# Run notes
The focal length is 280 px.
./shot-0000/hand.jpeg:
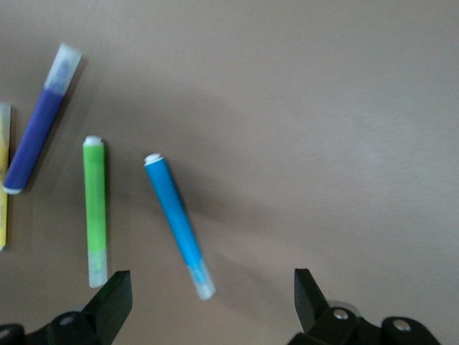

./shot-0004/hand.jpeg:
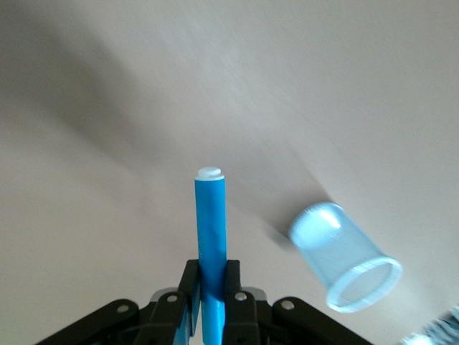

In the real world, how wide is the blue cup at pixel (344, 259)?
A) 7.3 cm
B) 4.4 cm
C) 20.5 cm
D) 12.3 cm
A)
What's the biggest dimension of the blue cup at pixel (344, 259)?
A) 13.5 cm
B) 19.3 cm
A)
